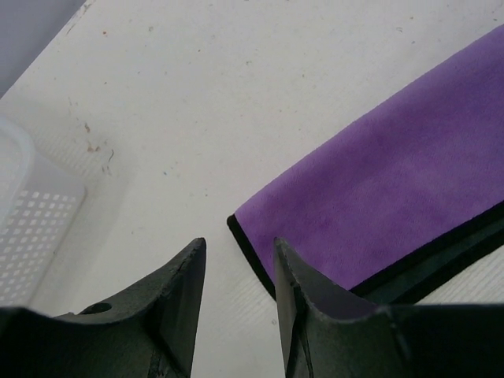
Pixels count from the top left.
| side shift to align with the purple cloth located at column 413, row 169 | Right 5.6 inches |
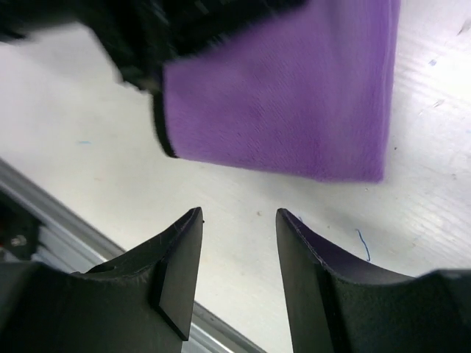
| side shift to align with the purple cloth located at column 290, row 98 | Right 1.2 inches |
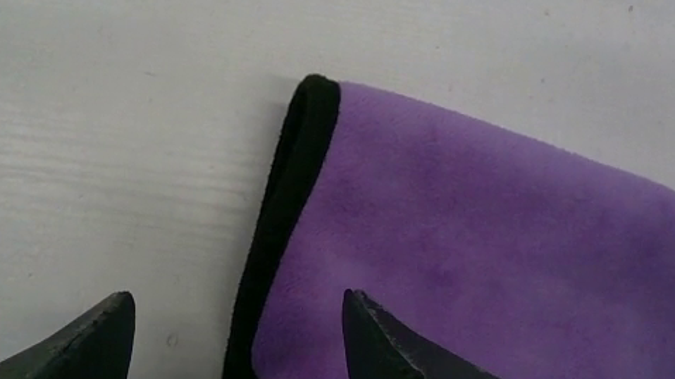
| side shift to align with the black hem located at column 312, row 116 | Right 0.9 inches |
